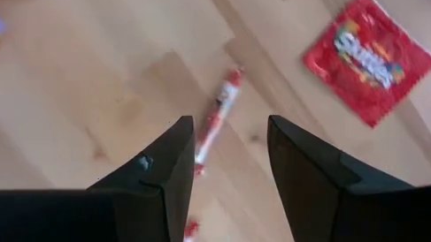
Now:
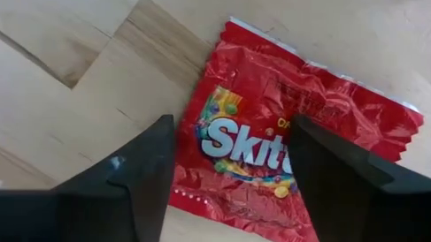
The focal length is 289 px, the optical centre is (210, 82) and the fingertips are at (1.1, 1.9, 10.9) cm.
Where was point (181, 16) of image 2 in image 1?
out of view
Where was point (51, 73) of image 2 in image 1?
out of view
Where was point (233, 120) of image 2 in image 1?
[352, 35]
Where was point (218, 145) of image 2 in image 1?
[342, 44]
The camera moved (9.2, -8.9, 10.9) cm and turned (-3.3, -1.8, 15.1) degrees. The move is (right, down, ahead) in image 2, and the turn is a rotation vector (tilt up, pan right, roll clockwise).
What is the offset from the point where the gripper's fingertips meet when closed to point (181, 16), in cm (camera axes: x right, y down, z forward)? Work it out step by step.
Same point in image 1: out of view, so can't triangulate
Estimated depth ≈ 10.1 cm
Right of the camera = (x - centre x) × depth / focal length = (181 - 210) × 10.1 / 289 = -1.0 cm
Down from the camera = (y - centre y) × depth / focal length = (16 - 82) × 10.1 / 289 = -2.3 cm
Offset = (right, down, depth) - fingertips = (-1.0, -2.3, 10.1) - (1.1, 1.9, 10.9) = (-2.1, -4.2, -0.8) cm
Is that point where the fingertips would close? no
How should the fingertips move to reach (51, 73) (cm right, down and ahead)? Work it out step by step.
Same point in image 1: out of view, so can't triangulate
Estimated depth ≈ 10.0 cm
Right of the camera = (x - centre x) × depth / focal length = (51 - 210) × 10.0 / 289 = -5.5 cm
Down from the camera = (y - centre y) × depth / focal length = (73 - 82) × 10.0 / 289 = -0.3 cm
Offset = (right, down, depth) - fingertips = (-5.5, -0.3, 10.0) - (1.1, 1.9, 10.9) = (-6.6, -2.2, -0.9) cm
Is that point where the fingertips would close? no
